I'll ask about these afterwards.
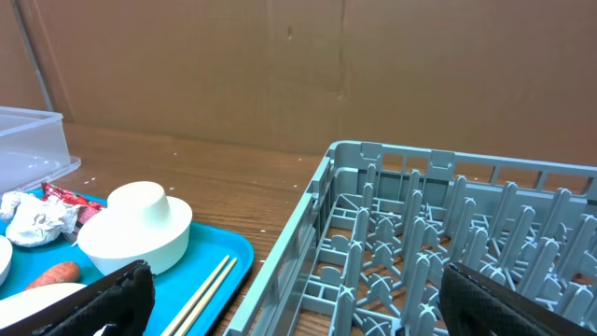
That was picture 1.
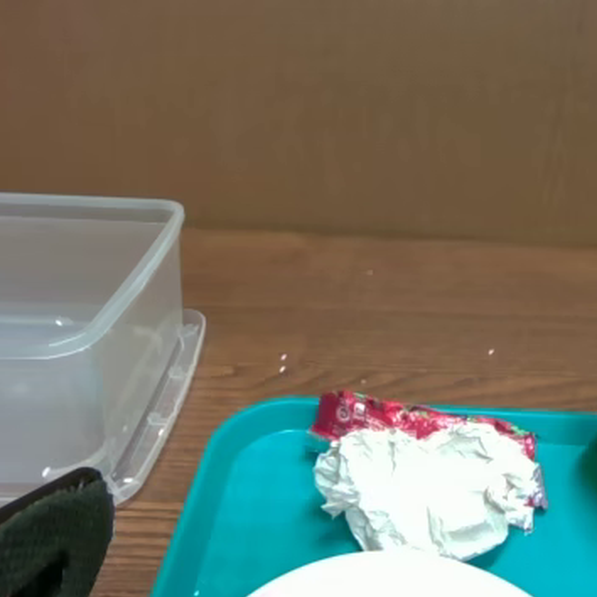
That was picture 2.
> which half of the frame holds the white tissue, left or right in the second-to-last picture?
Left.
